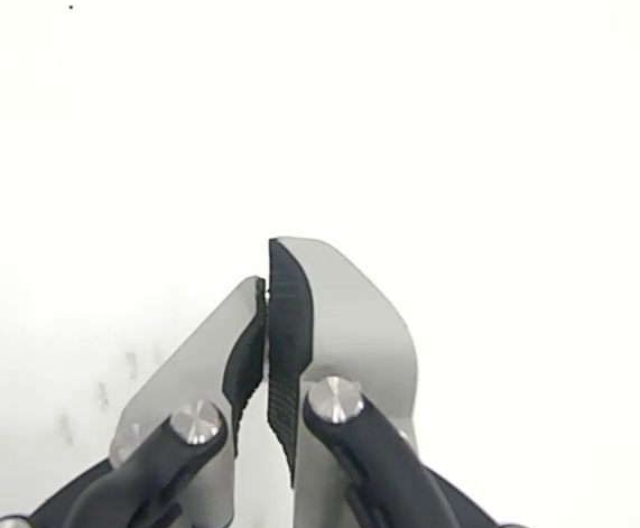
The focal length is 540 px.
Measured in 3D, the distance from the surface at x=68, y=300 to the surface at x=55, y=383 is 29 mm.
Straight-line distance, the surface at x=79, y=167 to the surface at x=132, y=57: 56 mm.
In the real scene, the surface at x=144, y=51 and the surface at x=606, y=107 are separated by 240 mm, point to point.
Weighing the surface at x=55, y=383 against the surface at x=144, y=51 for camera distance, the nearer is the surface at x=55, y=383.
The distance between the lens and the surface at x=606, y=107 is 302 mm.
